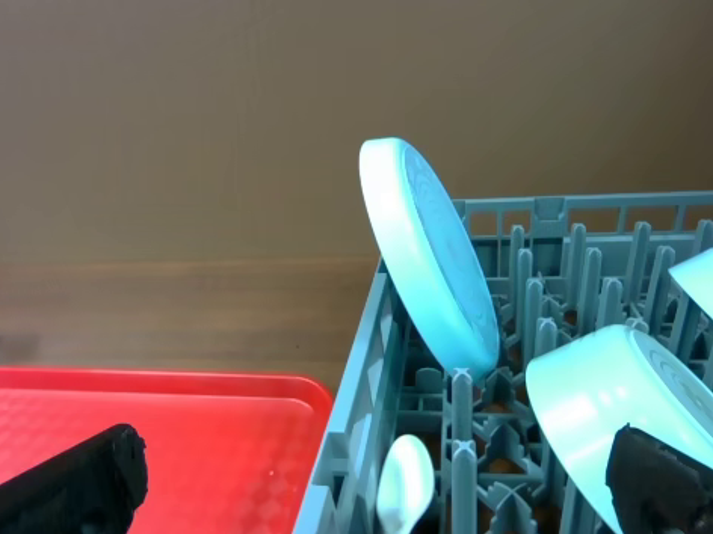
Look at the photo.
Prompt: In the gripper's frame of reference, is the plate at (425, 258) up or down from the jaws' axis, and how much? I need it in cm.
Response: In the gripper's frame, the vertical correction needed to align with the plate at (425, 258) is 3.4 centimeters down.

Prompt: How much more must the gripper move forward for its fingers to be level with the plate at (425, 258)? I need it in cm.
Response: Measured along the approach axis, the fingertips are short of the plate at (425, 258) by 17.3 centimeters.

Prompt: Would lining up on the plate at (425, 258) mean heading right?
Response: yes

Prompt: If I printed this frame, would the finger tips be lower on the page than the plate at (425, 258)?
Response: Yes.

